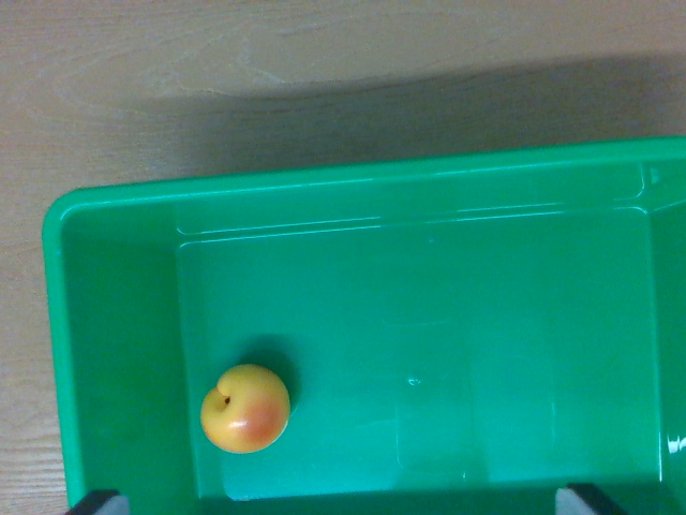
Prompt: In three-dimensional space, how far apart are the light wooden table @ (215, 64) and the green plastic bin @ (321, 182) in centimetres? Leave out the unit.
Response: 18.4

Prompt: The small yellow-orange fruit @ (247, 408) — how wide is it in reality in centimetres? Leave out the unit.
Response: 5.6

Prompt: Depth-wise, the light wooden table @ (215, 64) or the green plastic bin @ (321, 182): which comes first?
Response: green plastic bin

